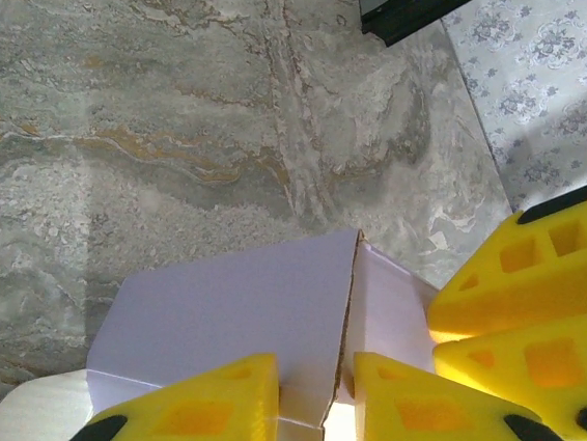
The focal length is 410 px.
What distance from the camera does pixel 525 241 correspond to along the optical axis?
0.107 meters

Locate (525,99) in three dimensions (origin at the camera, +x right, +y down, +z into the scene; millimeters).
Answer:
(344, -180, 590)

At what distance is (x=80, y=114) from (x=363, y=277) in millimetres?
168

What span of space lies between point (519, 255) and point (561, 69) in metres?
0.580

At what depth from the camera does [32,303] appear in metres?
0.171

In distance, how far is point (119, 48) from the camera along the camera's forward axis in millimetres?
217

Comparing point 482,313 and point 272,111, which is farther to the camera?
point 272,111

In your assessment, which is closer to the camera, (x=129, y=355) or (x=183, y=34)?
(x=129, y=355)

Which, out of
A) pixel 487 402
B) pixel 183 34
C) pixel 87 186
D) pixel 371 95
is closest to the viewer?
pixel 487 402

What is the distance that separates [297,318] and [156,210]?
140mm

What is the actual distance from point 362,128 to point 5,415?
1.008 ft

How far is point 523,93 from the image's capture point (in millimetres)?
589

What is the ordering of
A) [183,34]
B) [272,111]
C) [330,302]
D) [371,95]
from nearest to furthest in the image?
[330,302]
[183,34]
[272,111]
[371,95]

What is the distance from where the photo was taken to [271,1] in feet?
1.005

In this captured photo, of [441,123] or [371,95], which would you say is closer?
[371,95]

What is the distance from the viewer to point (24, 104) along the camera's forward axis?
183mm

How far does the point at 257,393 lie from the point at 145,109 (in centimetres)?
19.0

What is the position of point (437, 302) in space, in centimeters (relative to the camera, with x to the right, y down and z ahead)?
(4.0, 2.3, 11.2)

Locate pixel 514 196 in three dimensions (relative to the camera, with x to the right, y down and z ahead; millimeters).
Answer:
(369, -40, 663)

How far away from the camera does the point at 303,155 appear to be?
30.1 cm

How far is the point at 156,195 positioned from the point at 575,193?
18.5 centimetres

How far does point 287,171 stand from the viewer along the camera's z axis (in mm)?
286

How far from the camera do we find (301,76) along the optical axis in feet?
1.033
